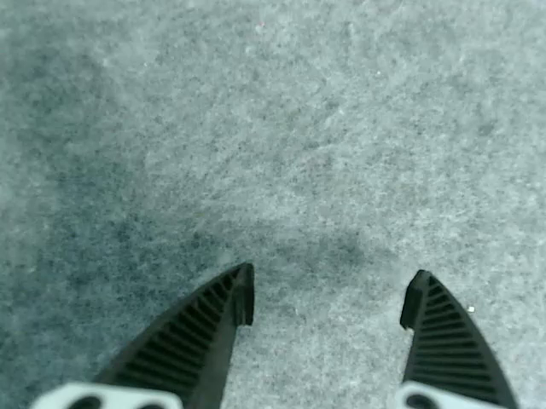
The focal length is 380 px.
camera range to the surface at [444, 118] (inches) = 5.9
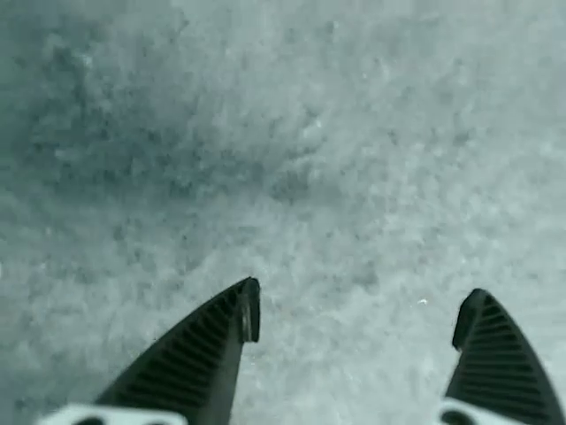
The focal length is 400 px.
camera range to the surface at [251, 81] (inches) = 6.3
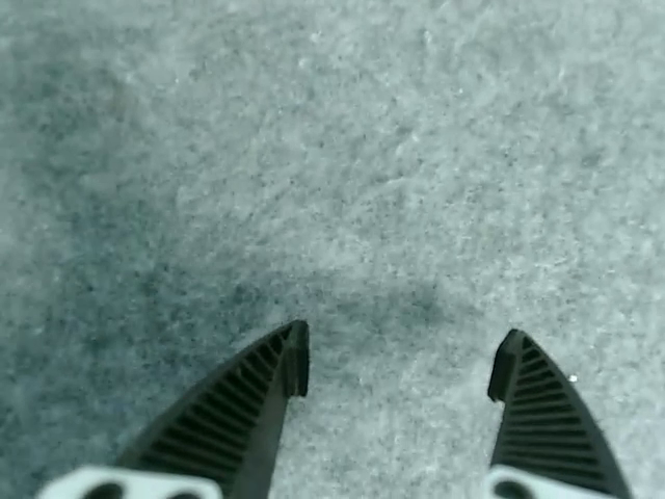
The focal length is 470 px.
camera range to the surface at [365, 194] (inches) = 5.6
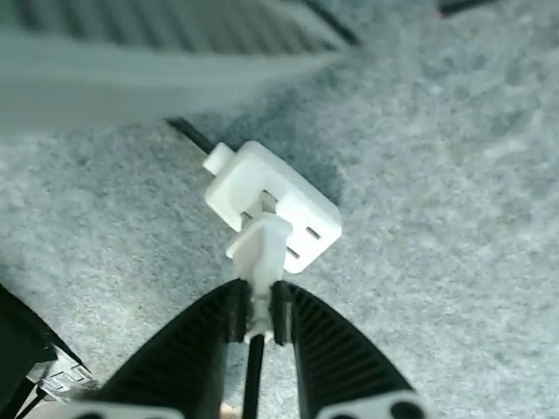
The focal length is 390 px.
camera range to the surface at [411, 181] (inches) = 6.1
